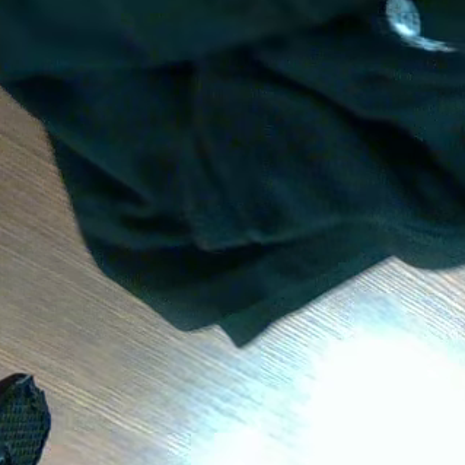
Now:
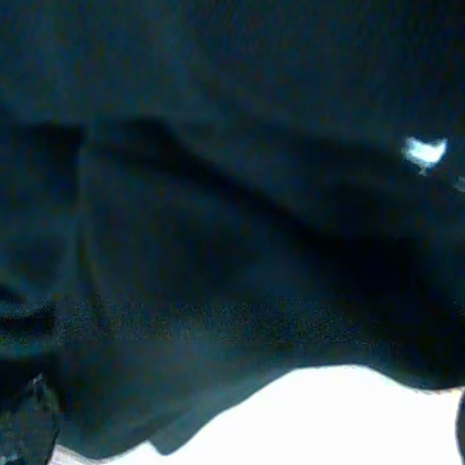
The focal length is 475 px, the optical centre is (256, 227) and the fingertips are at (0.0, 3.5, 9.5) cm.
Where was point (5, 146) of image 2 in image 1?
[138, 83]
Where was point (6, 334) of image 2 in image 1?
[131, 230]
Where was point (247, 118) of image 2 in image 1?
[304, 24]
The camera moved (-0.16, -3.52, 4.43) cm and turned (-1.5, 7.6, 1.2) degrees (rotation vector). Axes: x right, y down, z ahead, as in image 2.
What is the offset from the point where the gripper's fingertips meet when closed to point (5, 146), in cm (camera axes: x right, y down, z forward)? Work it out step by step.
In image 1: (138, 83)
Lens distortion: small
Without the rotation = (138, 83) rotated by (1.5, -7.6, -1.2) degrees = (64, 66)
Disparity in y = 66 - 146 = -80 px
Pixels from centre = 66 - 227 = -161 px
Depth = (focal length · move down - pixels from centre · move ahead) / disparity = (475 · (-3.52) - (-161) · 4.43) / (-80) = (-1672 - (-713.23)) / (-80) = -958.77 / (-80) = 12.0 cm
Right of the camera = (x - centre x) · depth / focal length = (5 - 256) · 12.0 / 475 = -6.3 cm
Down from the camera = (y - centre y) · depth / focal length = (146 - 227) · 12.0 / 475 = -2.0 cm
From the fingertips = (right, down, depth) - fingertips = (-6.3, -2.0, 12.0) - (0.0, 3.5, 9.5) = (-6.3, -5.5, 2.5) cm
Between the fingers? no
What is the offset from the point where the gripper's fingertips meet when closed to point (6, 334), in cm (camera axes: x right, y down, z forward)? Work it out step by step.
In image 1: (131, 230)
Lens distortion: small
Without the rotation = (131, 230) rotated by (1.5, -7.6, -1.2) degrees = (61, 221)
Disparity in y = 221 - 334 = -113 px
Pixels from centre = 221 - 227 = -6 px
Depth = (focal length · move down - pixels from centre · move ahead) / disparity = (475 · (-3.52) - (-6) · 4.43) / (-113) = (-1672 - (-26.58)) / (-113) = -1645.42 / (-113) = 14.6 cm
Right of the camera = (x - centre x) · depth / focal length = (6 - 256) · 14.6 / 475 = -7.7 cm
Down from the camera = (y - centre y) · depth / focal length = (334 - 227) · 14.6 / 475 = 3.3 cm
From the fingertips = (right, down, depth) - fingertips = (-7.7, 3.3, 14.6) - (0.0, 3.5, 9.5) = (-7.7, -0.2, 5.1) cm
Between the fingers? no
